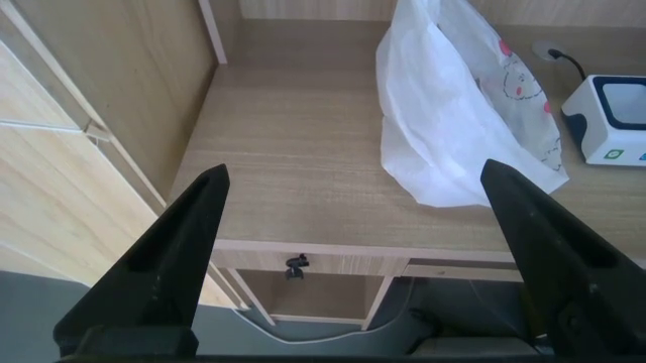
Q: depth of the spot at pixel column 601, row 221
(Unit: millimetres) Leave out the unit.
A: 396
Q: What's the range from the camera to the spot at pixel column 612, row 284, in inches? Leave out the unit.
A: 2.9
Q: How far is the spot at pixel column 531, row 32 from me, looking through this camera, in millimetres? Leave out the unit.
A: 611
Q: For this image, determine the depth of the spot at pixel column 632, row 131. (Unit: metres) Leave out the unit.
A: 0.401
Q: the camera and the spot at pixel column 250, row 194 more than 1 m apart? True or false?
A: False
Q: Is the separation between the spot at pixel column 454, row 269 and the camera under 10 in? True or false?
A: False
